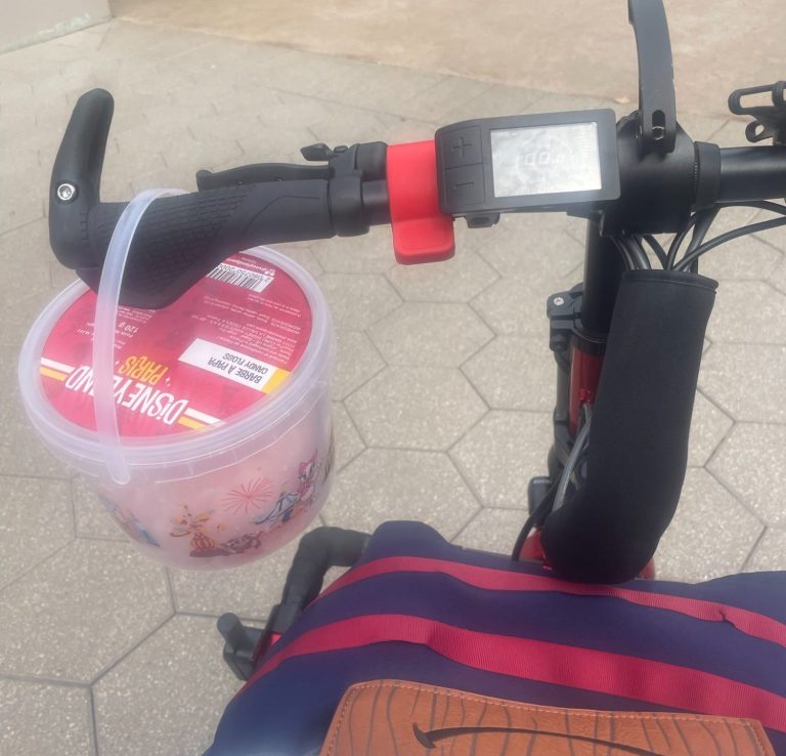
How far from the camera would you say the clear plastic handle @ [107, 333] is? Report lengths in centimeters. Roughly is fine. Tell me briefly. -> About 57 centimetres.
Which sits closer to the camera, the red plastic clamp @ [417, 205] or point [60, 419], in this frame? Tell me briefly. -> The red plastic clamp @ [417, 205] is closer.
Compute the depth of point [629, 624] in camera coordinates. Report lengths in centimeters. Roughly is fine. Tell me briefly. -> That's 54 centimetres.
Can you tell me whether point [366, 184] or the clear plastic bucket @ [193, 408] is closer to the camera? Tell me briefly. -> Point [366, 184].
Estimate the distance from the camera to point [252, 322]. Report lengths in centimeters. Roughly is fine. Tell me briefly. -> About 66 centimetres.
In the actual world, the clear plastic bucket @ [193, 408] is how far from the clear plastic handle @ [107, 333]? Report lengths in centimeters. Roughly is fine. Tell me briefly. -> Somewhere around 8 centimetres.
